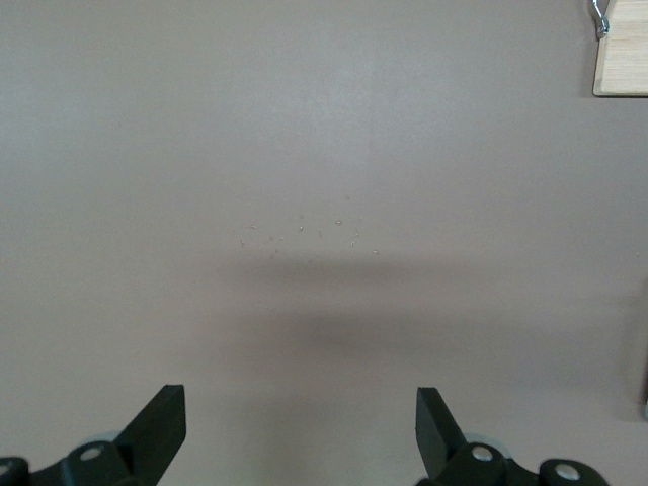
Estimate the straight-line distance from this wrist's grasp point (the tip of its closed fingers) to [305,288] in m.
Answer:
0.36

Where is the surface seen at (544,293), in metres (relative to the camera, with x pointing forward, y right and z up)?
(0.497, 0.277, -0.058)

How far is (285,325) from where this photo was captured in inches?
20.98

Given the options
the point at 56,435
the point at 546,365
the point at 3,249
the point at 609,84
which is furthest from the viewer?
the point at 56,435

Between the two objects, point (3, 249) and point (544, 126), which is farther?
point (3, 249)

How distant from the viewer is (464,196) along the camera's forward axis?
0.48 m

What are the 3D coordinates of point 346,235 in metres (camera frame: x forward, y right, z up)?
(0.505, 0.025, 0.015)

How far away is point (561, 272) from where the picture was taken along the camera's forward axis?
1.610 ft

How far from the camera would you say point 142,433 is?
116mm

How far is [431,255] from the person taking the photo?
19.71 inches

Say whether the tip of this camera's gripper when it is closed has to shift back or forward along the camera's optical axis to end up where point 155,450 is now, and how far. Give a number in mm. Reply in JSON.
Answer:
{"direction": "back", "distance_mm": 39}

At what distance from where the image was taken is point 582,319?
0.50m

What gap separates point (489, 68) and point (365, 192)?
0.672 ft

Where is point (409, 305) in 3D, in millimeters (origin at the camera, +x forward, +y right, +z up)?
(514, 108, -76)

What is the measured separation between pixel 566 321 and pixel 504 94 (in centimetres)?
29.6

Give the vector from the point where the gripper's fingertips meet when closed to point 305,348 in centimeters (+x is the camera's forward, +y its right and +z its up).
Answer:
(37.2, -2.0, -7.6)

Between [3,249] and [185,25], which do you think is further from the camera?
[3,249]

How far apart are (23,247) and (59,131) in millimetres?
173

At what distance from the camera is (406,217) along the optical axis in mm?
495

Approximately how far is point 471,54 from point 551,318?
0.34 m

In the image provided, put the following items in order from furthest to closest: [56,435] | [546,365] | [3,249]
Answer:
[56,435]
[3,249]
[546,365]

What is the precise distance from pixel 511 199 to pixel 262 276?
0.33m

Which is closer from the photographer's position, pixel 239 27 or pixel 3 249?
pixel 239 27

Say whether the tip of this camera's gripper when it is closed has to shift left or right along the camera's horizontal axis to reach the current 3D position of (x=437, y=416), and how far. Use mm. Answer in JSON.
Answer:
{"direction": "right", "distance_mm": 46}

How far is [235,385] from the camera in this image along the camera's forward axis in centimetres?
55.5

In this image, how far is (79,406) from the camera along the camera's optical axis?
1.910 ft

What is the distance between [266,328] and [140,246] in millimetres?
205
